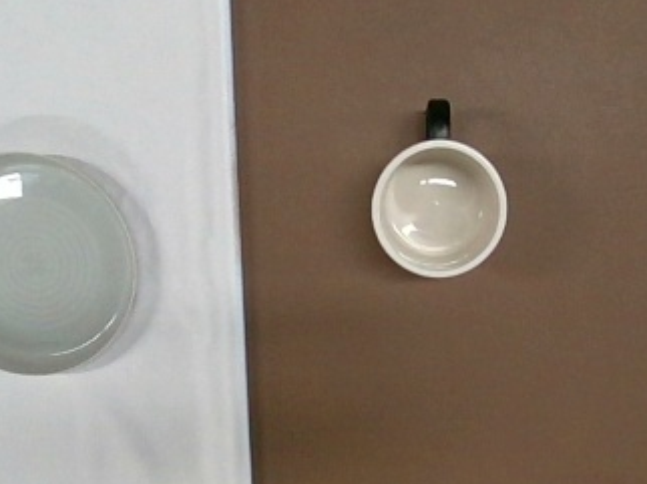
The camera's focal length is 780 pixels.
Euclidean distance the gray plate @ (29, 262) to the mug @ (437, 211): 13.5 in.
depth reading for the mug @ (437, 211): 24.8 in.
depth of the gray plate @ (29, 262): 26.5 in.
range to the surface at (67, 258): 26.4 in.
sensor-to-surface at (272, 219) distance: 25.7 in.
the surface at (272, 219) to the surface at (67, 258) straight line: 6.9 in.
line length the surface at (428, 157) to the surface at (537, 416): 9.3 in.
